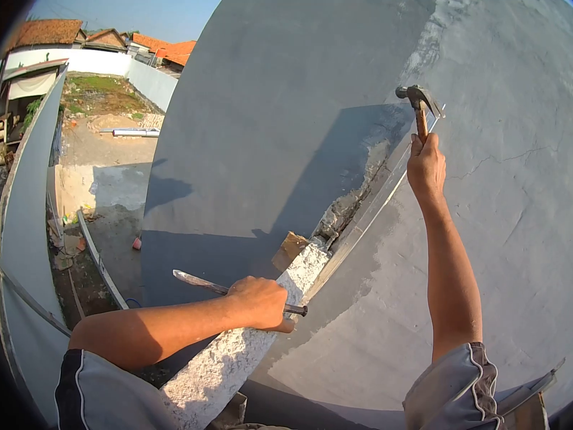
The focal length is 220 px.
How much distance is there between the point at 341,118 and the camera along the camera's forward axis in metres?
0.57

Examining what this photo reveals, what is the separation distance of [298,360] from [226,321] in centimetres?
78.8

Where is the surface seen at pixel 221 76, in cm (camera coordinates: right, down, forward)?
(-26.1, -52.6, 69.9)

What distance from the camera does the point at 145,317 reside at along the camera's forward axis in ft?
0.71

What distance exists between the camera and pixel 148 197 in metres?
1.07

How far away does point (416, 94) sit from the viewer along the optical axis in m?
0.30

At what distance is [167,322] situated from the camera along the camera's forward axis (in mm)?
231

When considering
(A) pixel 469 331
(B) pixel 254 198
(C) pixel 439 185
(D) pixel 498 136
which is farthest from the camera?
(B) pixel 254 198

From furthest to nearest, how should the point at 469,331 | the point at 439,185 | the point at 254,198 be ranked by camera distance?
the point at 254,198, the point at 439,185, the point at 469,331

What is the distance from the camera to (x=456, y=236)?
28.2cm

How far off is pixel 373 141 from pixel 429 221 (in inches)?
12.24

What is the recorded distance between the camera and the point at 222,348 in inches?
11.30

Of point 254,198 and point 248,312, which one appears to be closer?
point 248,312

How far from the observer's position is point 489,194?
16.16 inches

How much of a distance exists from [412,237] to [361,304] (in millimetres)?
284

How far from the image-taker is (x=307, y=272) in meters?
0.54

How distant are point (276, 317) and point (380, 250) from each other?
1.313 feet

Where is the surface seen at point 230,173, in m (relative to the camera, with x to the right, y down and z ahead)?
(-0.205, -0.151, 0.782)

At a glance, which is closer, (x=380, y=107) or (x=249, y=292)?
(x=249, y=292)

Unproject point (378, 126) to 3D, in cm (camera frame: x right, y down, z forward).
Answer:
(24.8, -24.0, 52.7)

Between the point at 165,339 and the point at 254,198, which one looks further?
the point at 254,198

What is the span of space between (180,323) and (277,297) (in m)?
0.17

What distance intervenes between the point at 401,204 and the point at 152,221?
1.21m
